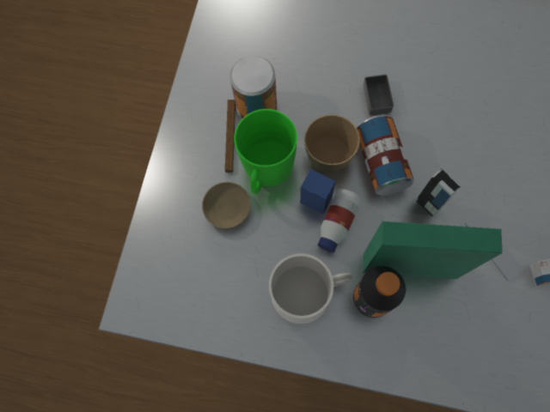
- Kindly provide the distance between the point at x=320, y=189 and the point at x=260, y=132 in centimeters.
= 16.1
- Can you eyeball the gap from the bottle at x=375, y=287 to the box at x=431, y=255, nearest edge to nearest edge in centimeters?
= 0.8
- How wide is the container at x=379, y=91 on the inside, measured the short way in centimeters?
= 3.7
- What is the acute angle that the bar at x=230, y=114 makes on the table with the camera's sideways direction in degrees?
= 89
